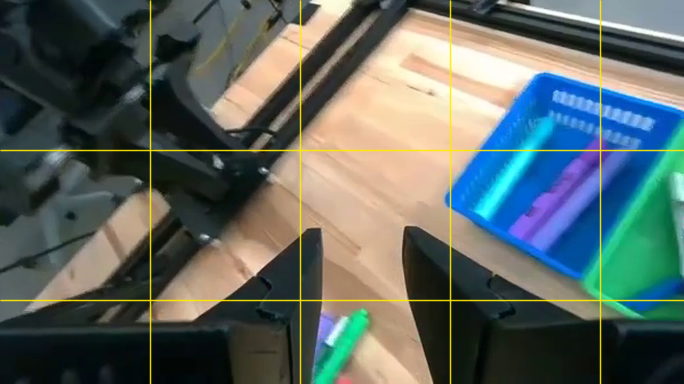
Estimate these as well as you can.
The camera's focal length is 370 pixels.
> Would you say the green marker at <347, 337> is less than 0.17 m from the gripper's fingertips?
no
